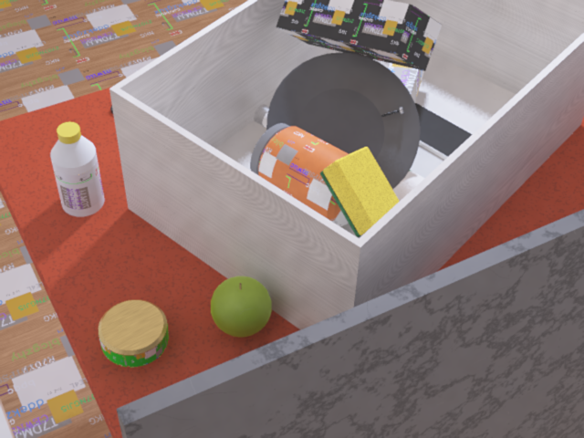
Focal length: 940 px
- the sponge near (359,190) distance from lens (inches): 43
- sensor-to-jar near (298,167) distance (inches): 46
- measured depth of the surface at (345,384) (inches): 41
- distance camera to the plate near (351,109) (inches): 51
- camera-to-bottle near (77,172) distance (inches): 50
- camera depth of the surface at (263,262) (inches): 46
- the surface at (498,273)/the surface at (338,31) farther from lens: surface at (338,31)
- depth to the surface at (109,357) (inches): 46
